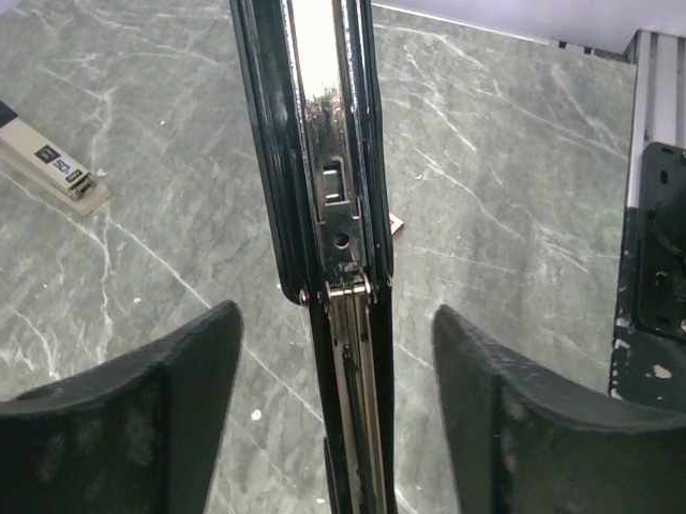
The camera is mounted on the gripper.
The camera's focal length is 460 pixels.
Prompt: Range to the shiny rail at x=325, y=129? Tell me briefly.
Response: I'd estimate 116 mm.

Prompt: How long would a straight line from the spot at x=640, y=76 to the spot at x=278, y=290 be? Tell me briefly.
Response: 448 mm

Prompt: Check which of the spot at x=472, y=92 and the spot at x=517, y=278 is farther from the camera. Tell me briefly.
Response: The spot at x=472, y=92.

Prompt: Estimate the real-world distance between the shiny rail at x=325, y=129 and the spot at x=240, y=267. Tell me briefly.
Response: Approximately 268 mm.

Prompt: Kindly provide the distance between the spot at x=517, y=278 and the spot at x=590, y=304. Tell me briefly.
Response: About 57 mm apart.

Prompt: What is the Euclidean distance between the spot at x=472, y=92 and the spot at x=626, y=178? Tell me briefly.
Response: I'd say 170 mm.

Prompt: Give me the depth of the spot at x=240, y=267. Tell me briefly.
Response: 370 mm, roughly.

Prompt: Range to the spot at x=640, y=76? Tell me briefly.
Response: Looks like 485 mm.

